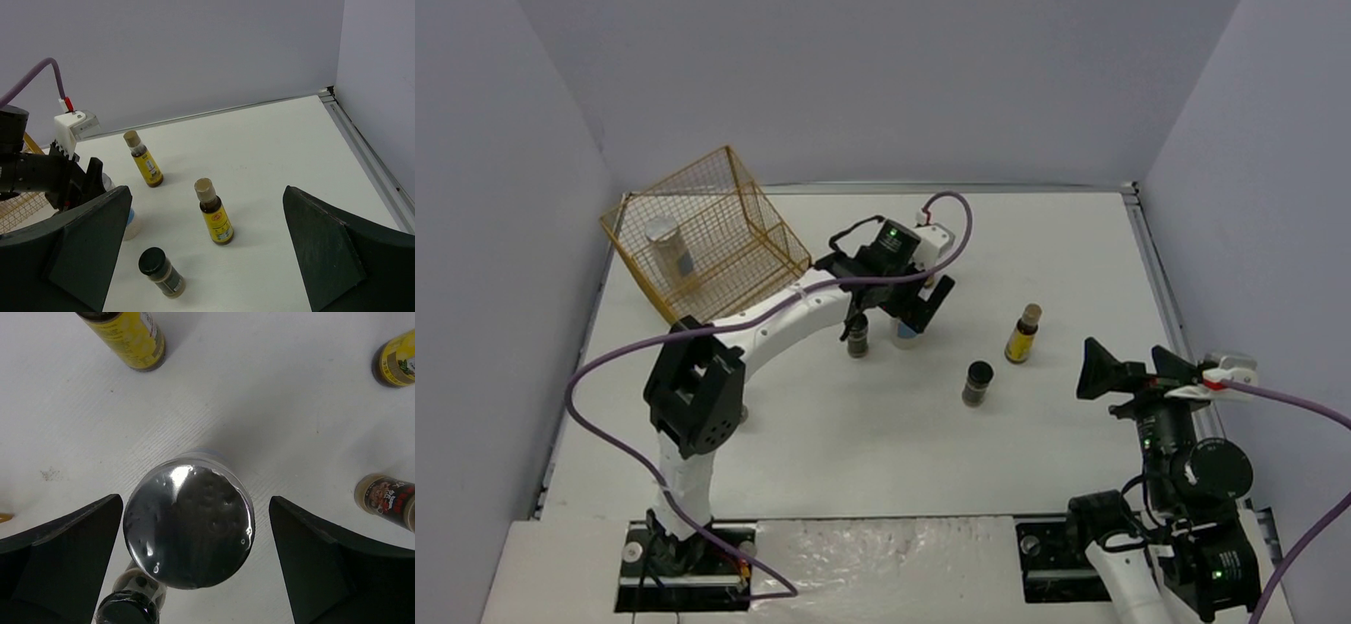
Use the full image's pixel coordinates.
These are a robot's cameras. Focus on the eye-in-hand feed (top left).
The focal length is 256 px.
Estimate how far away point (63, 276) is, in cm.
8.2
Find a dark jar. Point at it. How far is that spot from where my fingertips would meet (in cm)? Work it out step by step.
Where the fingertips would meet: at (205, 190), depth ≈ 14.9 cm
Dark jar: at (162, 271), depth ≈ 36.1 cm
Forward = object depth - fingertip depth = 36.1 - 14.9 = 21.2 cm
Right of the fingertips ≈ -6.1 cm
Down from the fingertips ≈ 14.5 cm
Straight-line distance = √(forward² + right² + down²) = √(21.2² + (-6.1)² + 14.5²) = 26.4 cm
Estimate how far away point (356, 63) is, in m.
0.599
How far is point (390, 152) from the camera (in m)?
0.526
